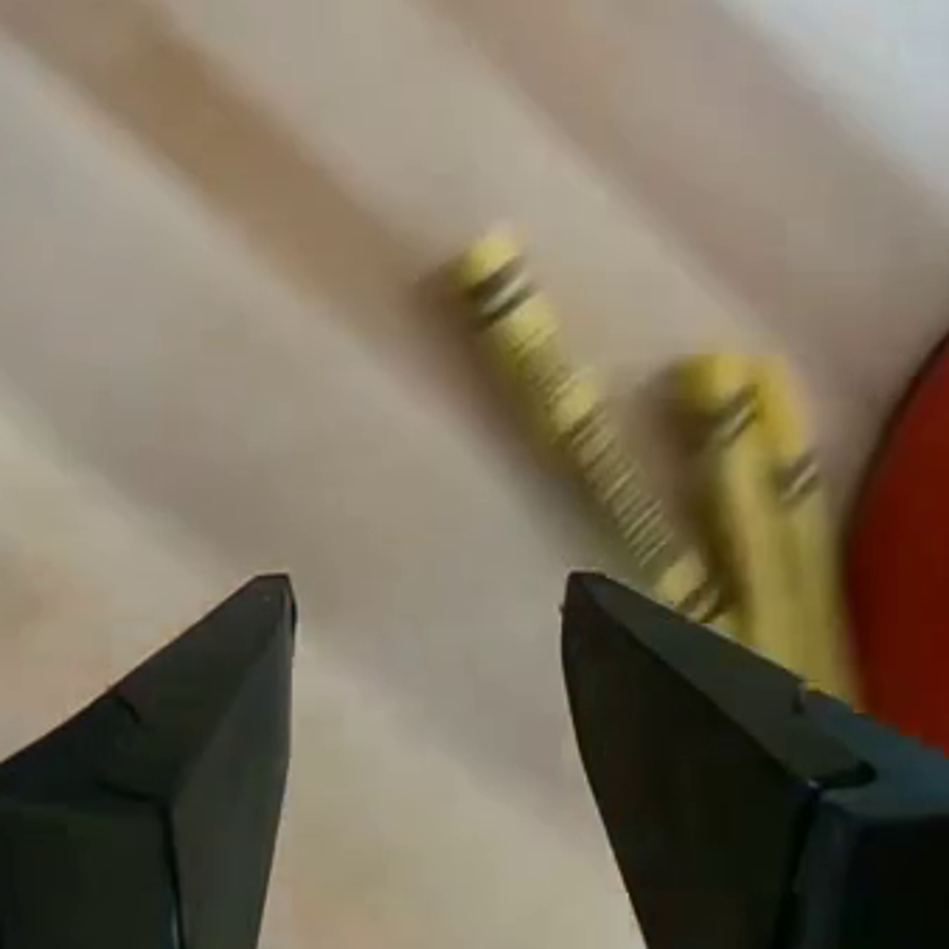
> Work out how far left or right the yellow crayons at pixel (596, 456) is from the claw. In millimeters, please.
right: 30 mm
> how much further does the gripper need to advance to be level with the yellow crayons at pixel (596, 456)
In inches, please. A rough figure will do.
2 in
